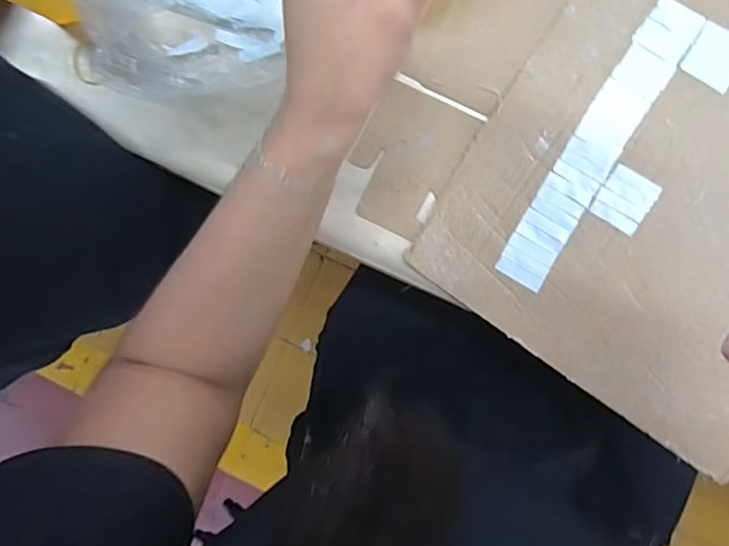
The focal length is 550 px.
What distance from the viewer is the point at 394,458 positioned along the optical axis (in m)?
0.26

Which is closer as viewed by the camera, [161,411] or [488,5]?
[161,411]

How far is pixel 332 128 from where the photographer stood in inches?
9.75

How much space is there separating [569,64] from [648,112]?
0.227 ft

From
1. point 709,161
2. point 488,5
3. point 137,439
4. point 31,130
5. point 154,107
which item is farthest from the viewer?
point 154,107

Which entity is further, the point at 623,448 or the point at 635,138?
the point at 623,448

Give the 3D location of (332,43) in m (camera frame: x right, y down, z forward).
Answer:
(-0.013, -0.097, 0.226)

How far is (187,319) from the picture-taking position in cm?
32.8

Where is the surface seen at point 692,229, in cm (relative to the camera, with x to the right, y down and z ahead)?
(23.6, -3.0, 35.6)

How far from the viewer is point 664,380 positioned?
37.4 centimetres

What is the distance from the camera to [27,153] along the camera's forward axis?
42.2cm

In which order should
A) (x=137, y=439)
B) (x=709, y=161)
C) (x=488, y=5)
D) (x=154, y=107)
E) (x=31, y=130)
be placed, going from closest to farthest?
(x=137, y=439) → (x=709, y=161) → (x=488, y=5) → (x=31, y=130) → (x=154, y=107)

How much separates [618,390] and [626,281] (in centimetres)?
7.9

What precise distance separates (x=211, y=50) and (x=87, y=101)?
0.12 m

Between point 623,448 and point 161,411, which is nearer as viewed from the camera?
point 161,411

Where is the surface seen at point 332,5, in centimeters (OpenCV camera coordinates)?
(-1.2, -10.9, 21.8)

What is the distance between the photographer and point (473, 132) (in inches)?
15.65

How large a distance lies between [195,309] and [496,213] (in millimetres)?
210

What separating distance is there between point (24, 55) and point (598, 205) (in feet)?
1.62

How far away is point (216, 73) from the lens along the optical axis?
454 mm

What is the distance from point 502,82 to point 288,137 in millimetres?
202

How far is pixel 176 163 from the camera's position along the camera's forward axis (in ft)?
1.57

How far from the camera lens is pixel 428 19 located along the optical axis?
1.313 ft
